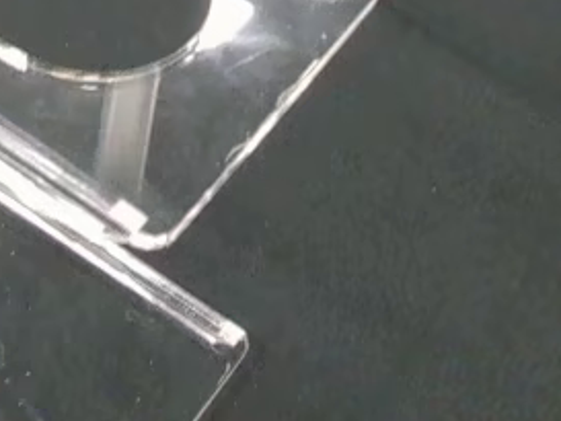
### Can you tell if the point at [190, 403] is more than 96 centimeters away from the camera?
no

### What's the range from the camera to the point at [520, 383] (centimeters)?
41.7 centimeters

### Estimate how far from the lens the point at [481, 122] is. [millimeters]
470 millimeters

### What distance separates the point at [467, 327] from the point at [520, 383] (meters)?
0.025 meters

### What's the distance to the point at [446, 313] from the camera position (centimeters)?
42.5 centimeters

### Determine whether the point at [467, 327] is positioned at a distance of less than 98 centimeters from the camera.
yes

